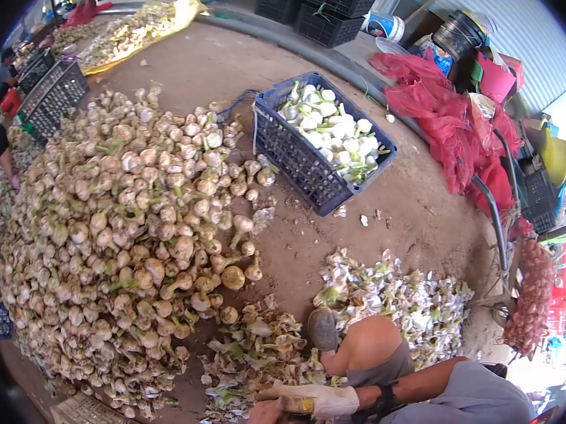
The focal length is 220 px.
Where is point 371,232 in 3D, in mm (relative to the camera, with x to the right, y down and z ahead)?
(354, 80, 820)

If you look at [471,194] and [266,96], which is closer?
[266,96]

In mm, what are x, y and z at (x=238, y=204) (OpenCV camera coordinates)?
(-156, -27, 754)

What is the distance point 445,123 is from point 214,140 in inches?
44.93

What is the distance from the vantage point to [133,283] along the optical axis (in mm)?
441

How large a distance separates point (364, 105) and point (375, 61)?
17.11 inches

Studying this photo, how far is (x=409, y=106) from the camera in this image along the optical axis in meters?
0.943

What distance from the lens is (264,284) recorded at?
2.272ft

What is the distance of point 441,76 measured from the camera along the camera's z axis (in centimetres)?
106.9

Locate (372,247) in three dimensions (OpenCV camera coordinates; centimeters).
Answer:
(35.2, 13.8, 80.0)

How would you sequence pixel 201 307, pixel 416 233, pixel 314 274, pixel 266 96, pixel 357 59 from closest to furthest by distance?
pixel 201 307 → pixel 266 96 → pixel 314 274 → pixel 416 233 → pixel 357 59

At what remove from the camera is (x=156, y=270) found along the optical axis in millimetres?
501

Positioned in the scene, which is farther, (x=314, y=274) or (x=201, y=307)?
(x=314, y=274)

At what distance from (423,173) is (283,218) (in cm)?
82.9

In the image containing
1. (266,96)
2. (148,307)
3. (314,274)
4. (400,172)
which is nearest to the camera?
(148,307)

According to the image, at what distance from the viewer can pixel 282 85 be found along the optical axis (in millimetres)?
641

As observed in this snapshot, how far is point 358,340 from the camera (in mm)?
298

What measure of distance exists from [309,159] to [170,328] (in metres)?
0.668

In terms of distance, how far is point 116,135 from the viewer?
0.530 meters

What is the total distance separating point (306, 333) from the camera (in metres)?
0.655

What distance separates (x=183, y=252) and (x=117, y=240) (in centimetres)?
21.9

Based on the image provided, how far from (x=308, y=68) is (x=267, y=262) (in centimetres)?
105.8

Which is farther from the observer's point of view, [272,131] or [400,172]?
[400,172]
